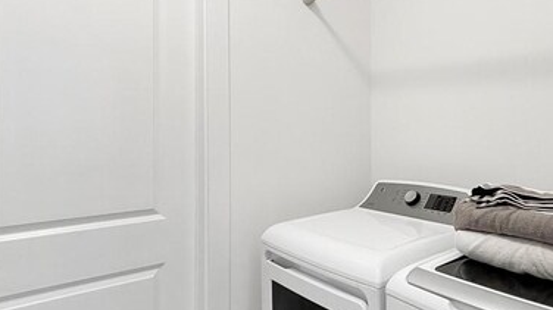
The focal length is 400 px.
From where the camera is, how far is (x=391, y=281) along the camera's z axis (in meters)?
0.92

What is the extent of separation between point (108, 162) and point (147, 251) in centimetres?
33

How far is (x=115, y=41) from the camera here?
4.69 ft

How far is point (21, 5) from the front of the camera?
1.30 meters

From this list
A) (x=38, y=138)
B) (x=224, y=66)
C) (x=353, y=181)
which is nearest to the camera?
(x=38, y=138)

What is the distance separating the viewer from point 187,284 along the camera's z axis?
1.50 m

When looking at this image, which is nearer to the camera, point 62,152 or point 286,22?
point 62,152

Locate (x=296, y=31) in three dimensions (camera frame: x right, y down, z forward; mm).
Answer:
(100, -520, 1735)

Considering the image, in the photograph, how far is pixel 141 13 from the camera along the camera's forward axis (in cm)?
147

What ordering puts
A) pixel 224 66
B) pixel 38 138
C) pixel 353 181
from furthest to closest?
1. pixel 353 181
2. pixel 224 66
3. pixel 38 138

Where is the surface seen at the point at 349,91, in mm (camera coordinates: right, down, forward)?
(364, -302, 1902)

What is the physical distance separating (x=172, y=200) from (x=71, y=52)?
552mm

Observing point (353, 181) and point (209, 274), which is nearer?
point (209, 274)

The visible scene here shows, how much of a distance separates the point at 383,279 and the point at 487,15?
1155mm

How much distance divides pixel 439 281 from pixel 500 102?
91 centimetres

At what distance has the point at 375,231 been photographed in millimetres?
1259

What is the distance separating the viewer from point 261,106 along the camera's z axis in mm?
1623

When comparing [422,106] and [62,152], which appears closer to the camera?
[62,152]

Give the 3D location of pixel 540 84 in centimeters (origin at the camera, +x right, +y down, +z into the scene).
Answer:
(95, -26, 129)

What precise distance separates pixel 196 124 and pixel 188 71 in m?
0.19

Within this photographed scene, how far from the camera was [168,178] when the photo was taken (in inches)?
58.8

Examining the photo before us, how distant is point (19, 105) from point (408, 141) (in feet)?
4.70

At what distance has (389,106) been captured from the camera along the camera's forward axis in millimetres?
1898
